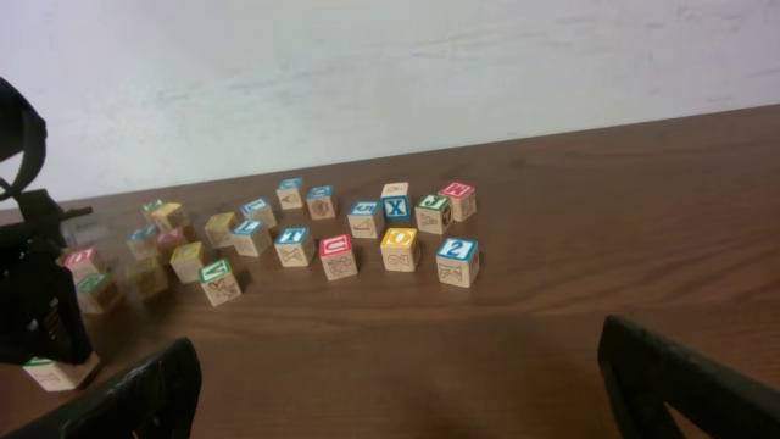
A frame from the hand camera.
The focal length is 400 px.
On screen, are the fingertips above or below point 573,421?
In the image, the fingertips are above point 573,421.
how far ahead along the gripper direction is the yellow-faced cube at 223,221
35.5 centimetres ahead.
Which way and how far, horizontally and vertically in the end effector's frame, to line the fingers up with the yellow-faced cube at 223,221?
You'd move 19.7 centimetres left and 12.9 centimetres down.
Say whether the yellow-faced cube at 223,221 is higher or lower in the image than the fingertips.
The yellow-faced cube at 223,221 is higher in the image.
